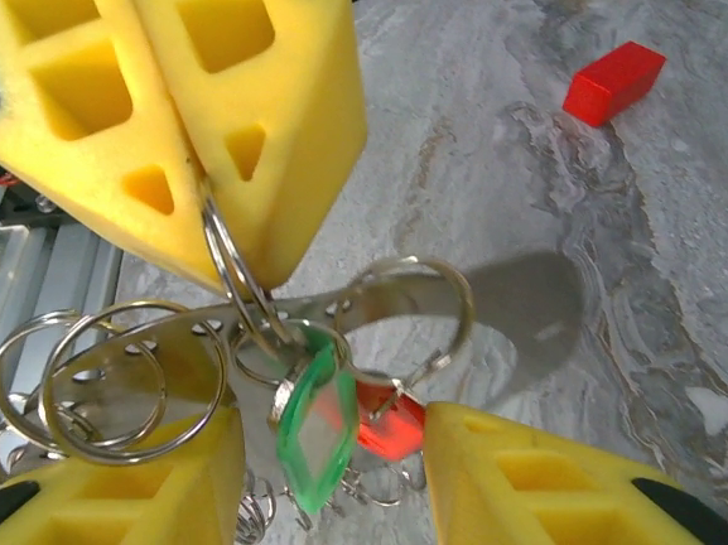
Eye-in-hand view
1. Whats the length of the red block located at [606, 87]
6.8 cm
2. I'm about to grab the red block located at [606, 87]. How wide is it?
3.7 cm
